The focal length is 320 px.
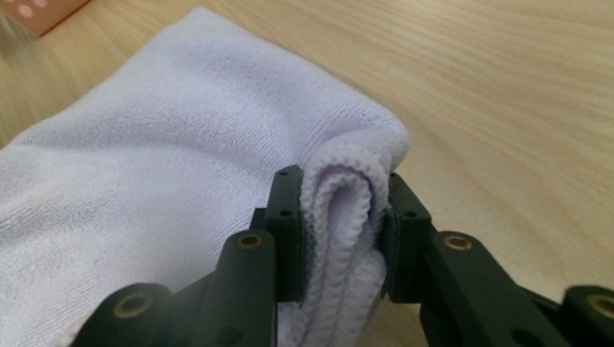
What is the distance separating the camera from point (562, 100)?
12.5cm

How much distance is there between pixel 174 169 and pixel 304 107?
63mm

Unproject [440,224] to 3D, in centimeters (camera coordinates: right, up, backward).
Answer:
(5.0, -1.9, -11.6)

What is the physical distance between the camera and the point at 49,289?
0.321 feet

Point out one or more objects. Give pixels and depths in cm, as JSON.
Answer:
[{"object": "towel", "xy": [345, 217], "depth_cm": 8.5}, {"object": "table", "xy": [507, 109], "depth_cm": 13.0}]

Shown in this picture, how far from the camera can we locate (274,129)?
5.22 inches

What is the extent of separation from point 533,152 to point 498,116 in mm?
20

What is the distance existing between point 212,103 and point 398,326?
117mm

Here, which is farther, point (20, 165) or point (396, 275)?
point (20, 165)

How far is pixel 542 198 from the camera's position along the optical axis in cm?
11.1

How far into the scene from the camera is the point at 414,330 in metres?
0.10

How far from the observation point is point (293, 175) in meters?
0.10

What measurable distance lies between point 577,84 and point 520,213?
63mm

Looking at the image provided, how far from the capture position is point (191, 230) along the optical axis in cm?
11.8

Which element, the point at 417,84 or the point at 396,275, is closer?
the point at 396,275

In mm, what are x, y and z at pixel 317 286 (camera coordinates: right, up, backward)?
(3, -30, -83)

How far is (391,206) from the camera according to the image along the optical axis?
8.2 centimetres
